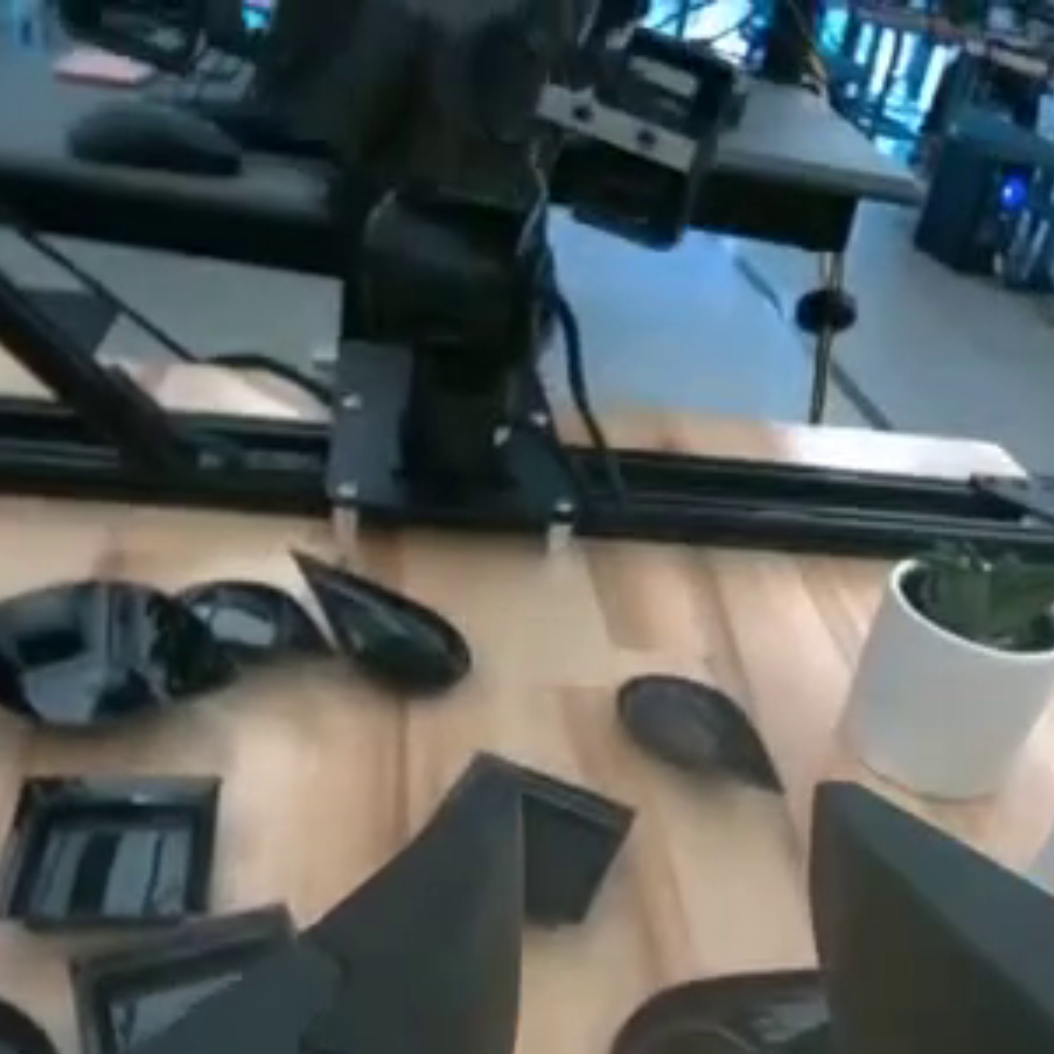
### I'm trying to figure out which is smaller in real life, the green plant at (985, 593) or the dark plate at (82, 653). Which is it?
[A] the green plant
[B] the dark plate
[A]

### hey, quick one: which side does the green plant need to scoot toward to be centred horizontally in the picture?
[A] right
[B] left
[B]

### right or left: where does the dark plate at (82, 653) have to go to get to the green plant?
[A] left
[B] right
[B]

